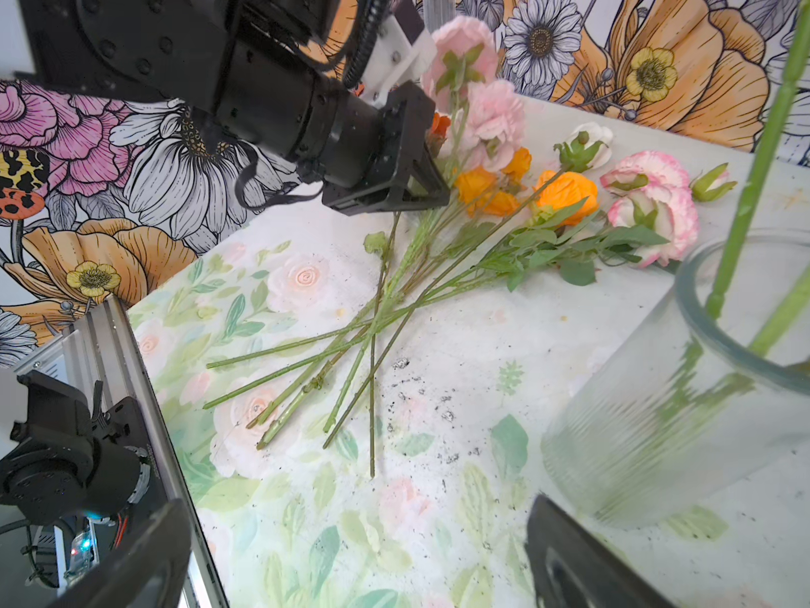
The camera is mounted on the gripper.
Input: A laser rangefinder at the camera fires one pulse that strikes both the stem at (740, 229) and the pink flower at (676, 222). Does the reflection off the stem at (740, 229) come back earlier?
Output: Yes
Input: If a portrait-mode effect kept the foreground crisp and blurred the background, which of the serrated green leaf at (511, 440) or the stem at (740, 229) would end up sharper?
Output: The stem
Input: To pass between the pink flower at (676, 222) and the serrated green leaf at (511, 440) without going around either, which side of the serrated green leaf at (511, 440) should the fingers skim past, left or right?
Output: Right
Input: Which direction, right or left, must x grow across the image so that the pink flower at (676, 222) gets a larger x than the serrated green leaf at (511, 440)?
Output: Right
Input: If I poke the vase at (689, 410) on its left side, will it slide toward the centre of the photo?
Output: No
